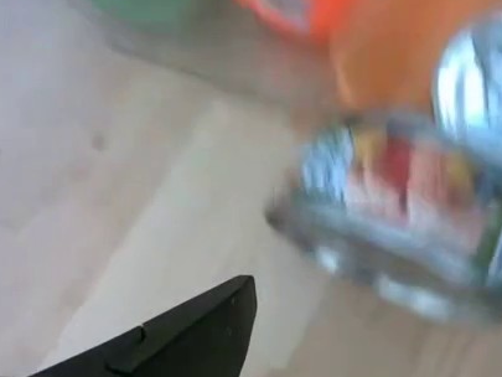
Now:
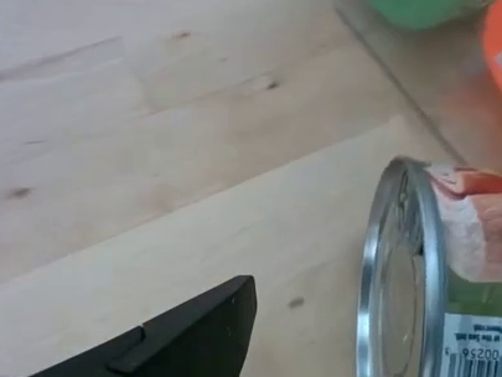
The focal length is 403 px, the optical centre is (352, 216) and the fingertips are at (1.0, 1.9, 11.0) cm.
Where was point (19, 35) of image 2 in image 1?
out of view
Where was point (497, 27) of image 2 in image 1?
out of view
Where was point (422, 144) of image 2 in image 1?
[251, 112]
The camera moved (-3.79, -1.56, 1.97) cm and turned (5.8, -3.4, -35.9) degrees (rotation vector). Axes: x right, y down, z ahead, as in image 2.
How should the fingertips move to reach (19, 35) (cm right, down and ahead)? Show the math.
Match in image 1: out of view, so can't triangulate
Depth ≈ 17.6 cm
Right of the camera ≈ -14.8 cm
Down from the camera ≈ -8.0 cm
Offset = (right, down, depth) - fingertips = (-14.8, -8.0, 17.6) - (1.0, 1.9, 11.0) = (-15.8, -9.9, 6.6) cm
Is that point where the fingertips would close? no
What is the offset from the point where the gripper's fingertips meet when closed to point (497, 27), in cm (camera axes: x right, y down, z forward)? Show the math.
Match in image 1: out of view, so can't triangulate
Depth ≈ 17.2 cm
Right of the camera = (x - centre x) * depth / focal length = (497 - 352) * 17.2 / 403 = 6.2 cm
Down from the camera = (y - centre y) * depth / focal length = (27 - 216) * 17.2 / 403 = -8.1 cm
Offset = (right, down, depth) - fingertips = (6.2, -8.1, 17.2) - (1.0, 1.9, 11.0) = (5.2, -10.0, 6.2) cm
Is that point where the fingertips would close? no
